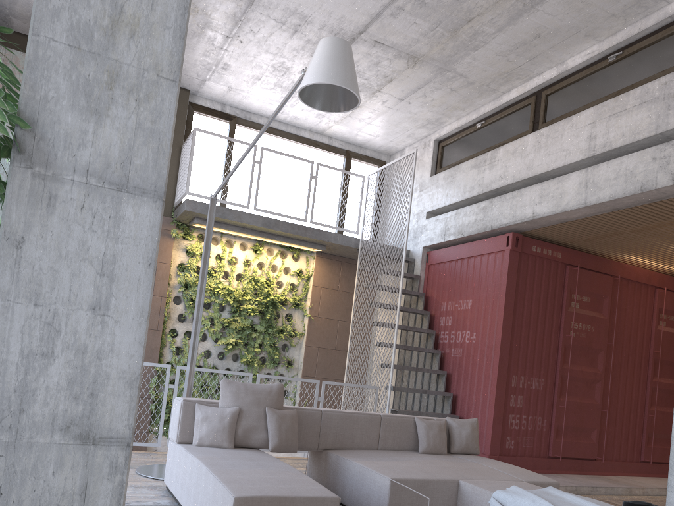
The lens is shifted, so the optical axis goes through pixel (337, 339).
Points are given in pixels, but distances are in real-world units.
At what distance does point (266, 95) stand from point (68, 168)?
7.74m

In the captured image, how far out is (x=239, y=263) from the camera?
9.23 meters

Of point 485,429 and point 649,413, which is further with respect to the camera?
point 649,413

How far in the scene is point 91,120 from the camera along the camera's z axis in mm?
1625

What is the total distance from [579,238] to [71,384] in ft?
24.1

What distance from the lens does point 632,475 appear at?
853 cm

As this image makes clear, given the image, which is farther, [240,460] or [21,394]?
[240,460]

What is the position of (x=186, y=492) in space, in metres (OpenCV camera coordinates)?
(-1.07, 1.08, 4.11)

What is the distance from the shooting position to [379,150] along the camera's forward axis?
10.3m

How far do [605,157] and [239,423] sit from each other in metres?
4.90

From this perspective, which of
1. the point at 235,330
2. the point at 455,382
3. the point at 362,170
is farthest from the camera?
the point at 362,170

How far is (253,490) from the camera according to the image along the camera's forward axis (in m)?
3.29

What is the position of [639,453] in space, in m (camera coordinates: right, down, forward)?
(4.52, 1.70, 8.63)

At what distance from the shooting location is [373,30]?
264 inches

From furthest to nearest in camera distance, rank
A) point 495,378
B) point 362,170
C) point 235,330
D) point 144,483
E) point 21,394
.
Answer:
point 362,170, point 235,330, point 495,378, point 144,483, point 21,394

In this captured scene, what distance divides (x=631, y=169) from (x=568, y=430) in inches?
144

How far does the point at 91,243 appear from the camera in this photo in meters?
1.63

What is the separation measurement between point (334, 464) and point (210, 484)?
1559mm

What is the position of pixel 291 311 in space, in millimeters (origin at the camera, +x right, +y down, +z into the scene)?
(-763, -479, 9622)

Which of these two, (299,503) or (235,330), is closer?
(299,503)

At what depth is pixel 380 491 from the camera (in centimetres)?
422

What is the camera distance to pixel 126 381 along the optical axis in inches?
65.7

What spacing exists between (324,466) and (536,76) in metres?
5.60
